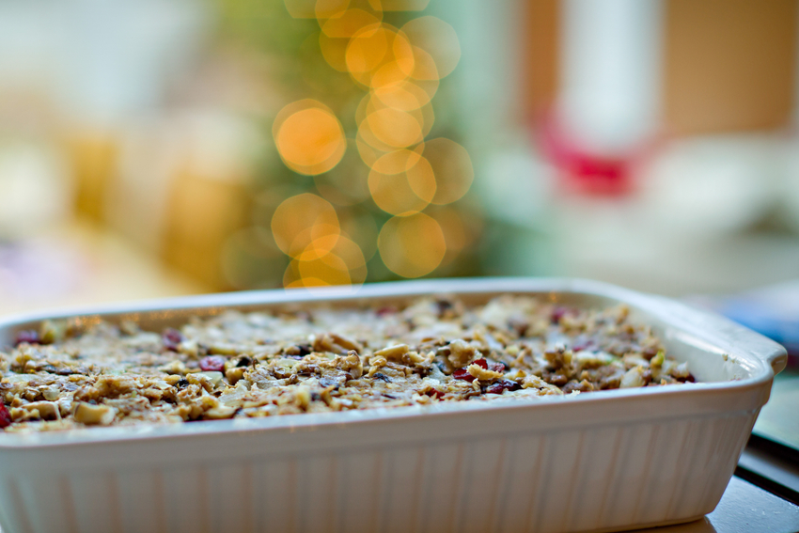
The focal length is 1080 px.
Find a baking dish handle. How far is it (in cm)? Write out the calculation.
Position in the image: (730, 334)
Edge pixels: (656, 299), (786, 361)
Size in pixels = sqrt((786 - 656)^2 + (361 - 299)^2) = 144 px
Physical size ≈ 6.3 cm
Depth = focal length * physical size / size in pixels = 1080 * 6.3 / 144 = 47.2 cm
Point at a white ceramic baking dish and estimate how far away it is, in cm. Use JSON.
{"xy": [354, 450], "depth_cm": 37.8}
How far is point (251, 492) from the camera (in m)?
0.380
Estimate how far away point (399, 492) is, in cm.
39.1
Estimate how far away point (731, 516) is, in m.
0.434
